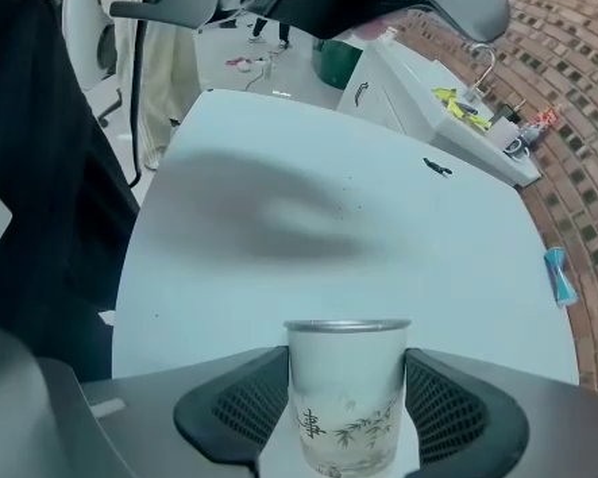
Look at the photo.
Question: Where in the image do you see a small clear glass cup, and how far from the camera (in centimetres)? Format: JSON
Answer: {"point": null, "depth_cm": null}

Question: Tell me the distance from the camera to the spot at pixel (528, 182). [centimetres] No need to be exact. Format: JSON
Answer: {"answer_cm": 41}

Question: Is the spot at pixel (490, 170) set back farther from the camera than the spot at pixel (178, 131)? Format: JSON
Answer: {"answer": true}

